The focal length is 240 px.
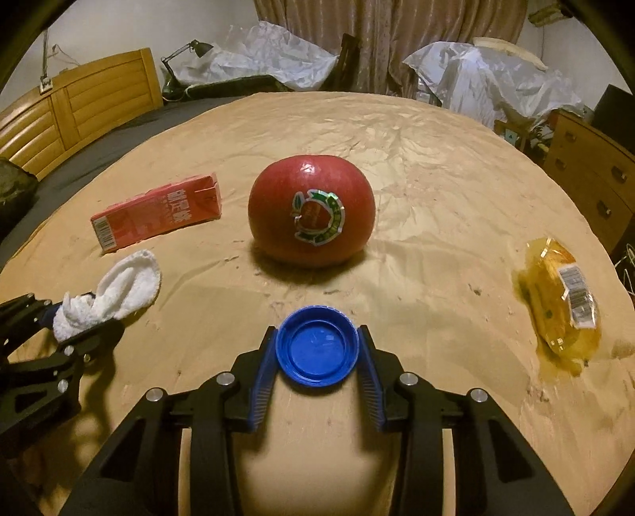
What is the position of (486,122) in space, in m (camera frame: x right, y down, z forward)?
(1.112, -0.963, 1.083)

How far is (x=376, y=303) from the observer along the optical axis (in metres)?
0.124

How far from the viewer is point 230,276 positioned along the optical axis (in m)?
0.133

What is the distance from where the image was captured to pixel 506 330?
0.346ft

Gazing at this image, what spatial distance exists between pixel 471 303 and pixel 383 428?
94mm

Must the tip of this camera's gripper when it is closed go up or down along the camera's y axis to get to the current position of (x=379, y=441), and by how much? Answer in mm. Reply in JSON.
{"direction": "down", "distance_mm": 34}

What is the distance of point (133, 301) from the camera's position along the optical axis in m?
0.112

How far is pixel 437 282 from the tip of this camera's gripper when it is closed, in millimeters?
77

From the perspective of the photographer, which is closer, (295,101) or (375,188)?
(375,188)

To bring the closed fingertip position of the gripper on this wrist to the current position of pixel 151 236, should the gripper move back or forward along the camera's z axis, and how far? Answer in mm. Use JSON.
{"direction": "forward", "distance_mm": 26}

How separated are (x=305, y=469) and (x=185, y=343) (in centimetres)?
7.9

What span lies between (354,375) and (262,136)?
0.381 m

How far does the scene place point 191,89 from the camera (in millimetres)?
1048

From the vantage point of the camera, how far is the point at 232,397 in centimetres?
7.1

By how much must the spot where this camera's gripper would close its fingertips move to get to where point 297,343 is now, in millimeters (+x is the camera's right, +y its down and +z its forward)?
(-11, 0, -14)

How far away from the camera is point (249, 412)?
0.214ft

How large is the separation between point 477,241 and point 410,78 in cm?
209.8

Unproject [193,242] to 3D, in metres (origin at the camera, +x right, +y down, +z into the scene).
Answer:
(-0.087, -0.019, 0.154)

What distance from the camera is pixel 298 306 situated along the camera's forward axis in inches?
4.84

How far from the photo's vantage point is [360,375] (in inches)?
3.90

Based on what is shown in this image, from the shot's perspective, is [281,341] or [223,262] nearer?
[281,341]

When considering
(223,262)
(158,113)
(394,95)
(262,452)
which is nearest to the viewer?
(262,452)

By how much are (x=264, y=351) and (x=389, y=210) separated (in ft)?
0.489

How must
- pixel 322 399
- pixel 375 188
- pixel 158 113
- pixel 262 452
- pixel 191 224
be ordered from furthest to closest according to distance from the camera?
1. pixel 158 113
2. pixel 375 188
3. pixel 191 224
4. pixel 322 399
5. pixel 262 452

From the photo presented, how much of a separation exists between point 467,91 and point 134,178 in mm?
1754

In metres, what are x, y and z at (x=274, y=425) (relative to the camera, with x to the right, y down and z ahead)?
(-0.017, 0.064, 0.084)

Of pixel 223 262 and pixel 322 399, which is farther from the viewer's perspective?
pixel 223 262
